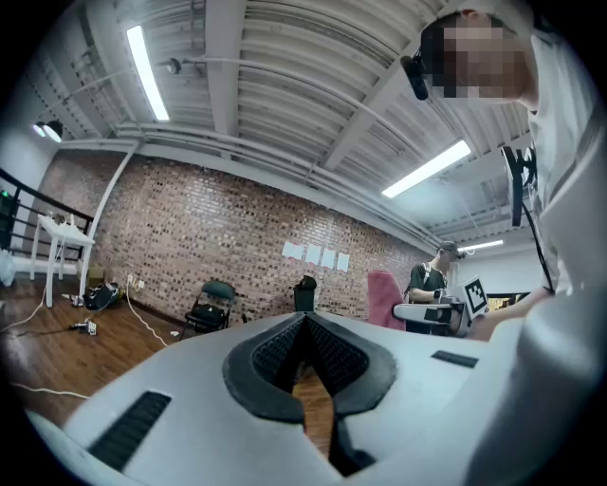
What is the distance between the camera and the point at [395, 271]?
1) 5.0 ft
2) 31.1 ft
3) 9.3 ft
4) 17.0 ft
3
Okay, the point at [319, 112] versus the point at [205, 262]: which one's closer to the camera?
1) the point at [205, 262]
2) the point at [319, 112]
2
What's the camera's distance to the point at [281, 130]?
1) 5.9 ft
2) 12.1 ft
1
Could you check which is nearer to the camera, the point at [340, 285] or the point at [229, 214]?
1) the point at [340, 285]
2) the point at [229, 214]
2
